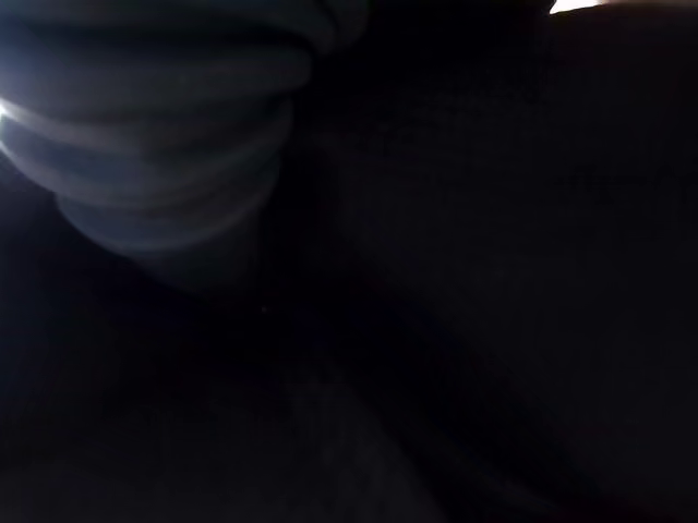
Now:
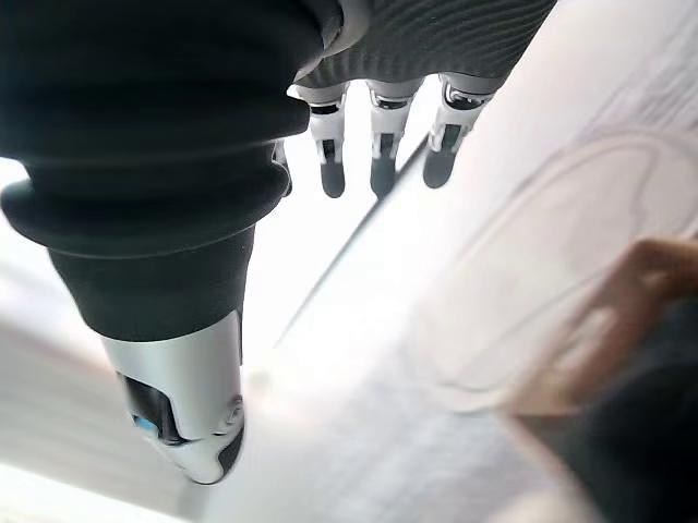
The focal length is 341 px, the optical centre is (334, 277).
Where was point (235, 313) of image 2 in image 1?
moved
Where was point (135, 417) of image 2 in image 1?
moved
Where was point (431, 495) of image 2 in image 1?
out of view
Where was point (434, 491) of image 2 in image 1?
out of view
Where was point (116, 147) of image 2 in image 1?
on the gripper
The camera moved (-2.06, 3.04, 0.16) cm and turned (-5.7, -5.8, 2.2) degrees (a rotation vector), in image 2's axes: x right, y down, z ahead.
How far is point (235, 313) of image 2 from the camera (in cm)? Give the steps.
Match in image 1: it moved, so can't triangulate
Depth ≈ 8.9 cm
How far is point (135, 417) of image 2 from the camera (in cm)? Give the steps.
Match in image 1: it moved, so can't triangulate
Depth ≈ 7.2 cm
